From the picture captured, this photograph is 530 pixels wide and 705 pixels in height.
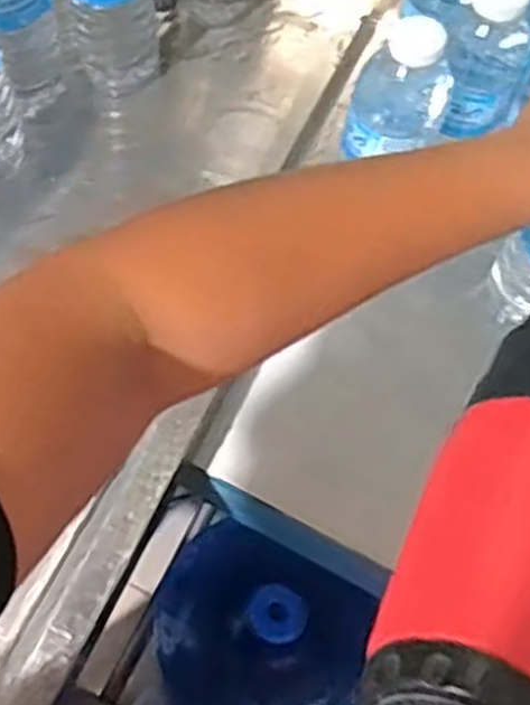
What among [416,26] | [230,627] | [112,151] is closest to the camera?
[416,26]

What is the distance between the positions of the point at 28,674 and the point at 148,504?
0.385 ft

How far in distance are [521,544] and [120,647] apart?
101.3 centimetres

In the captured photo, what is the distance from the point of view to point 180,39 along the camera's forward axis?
0.737 m

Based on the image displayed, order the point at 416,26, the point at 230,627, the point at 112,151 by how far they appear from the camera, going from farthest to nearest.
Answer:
the point at 230,627
the point at 112,151
the point at 416,26

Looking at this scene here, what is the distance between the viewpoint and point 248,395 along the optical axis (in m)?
0.628

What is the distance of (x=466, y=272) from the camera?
2.130 ft

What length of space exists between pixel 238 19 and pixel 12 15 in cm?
22.2

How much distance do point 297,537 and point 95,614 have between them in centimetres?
16.2

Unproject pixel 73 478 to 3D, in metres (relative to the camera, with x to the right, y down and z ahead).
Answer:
(-0.063, 0.041, 0.287)

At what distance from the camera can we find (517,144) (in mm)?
405

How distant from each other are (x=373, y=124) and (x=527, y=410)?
0.785 feet

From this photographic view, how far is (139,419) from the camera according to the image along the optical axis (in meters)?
0.317

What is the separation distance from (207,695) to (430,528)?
758 millimetres

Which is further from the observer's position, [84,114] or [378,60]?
[84,114]

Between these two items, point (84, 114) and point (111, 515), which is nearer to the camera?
point (111, 515)

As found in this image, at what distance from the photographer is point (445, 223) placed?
379 mm

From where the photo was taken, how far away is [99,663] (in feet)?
4.100

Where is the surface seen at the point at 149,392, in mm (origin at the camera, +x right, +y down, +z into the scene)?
(-42, 14, 312)

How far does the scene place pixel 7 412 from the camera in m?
0.265

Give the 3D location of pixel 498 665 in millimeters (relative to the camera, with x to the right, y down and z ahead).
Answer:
(75, 101, 313)

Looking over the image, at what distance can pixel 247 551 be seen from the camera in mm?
1051
